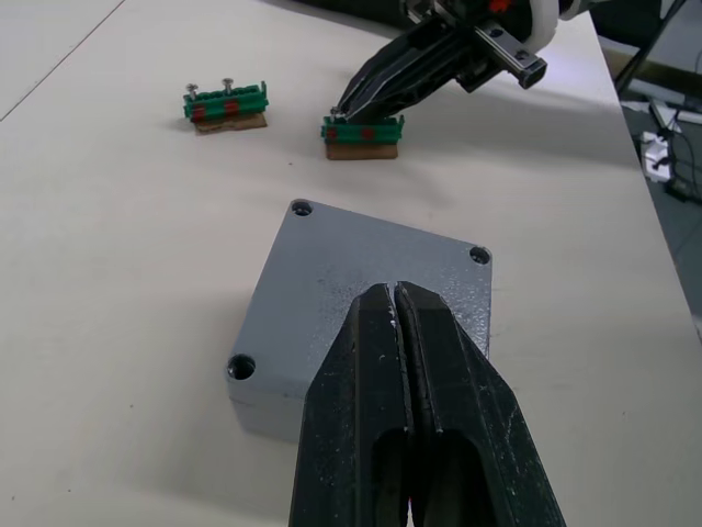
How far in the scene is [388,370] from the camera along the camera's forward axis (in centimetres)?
6.5

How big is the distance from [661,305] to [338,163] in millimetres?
188

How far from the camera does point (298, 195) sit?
227 millimetres

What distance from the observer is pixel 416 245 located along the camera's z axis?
15.1 centimetres

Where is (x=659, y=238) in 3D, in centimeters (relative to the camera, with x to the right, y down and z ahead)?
(18.5, -1.4, 25.6)

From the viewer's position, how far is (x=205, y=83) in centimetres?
26.9

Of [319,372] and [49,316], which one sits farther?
[49,316]

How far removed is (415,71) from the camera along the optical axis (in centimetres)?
22.3

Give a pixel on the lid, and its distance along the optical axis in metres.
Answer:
[330, 275], 0.138 metres

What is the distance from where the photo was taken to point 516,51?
20.4 cm

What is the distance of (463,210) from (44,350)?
0.203 m

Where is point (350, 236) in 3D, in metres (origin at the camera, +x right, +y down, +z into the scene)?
(0.000, -0.009, 0.148)

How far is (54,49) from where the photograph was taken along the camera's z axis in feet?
0.879

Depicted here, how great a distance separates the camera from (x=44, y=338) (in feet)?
0.530

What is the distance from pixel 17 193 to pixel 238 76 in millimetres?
145

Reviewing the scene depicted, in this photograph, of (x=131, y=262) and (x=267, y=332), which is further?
(x=131, y=262)

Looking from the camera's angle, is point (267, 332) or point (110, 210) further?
point (110, 210)
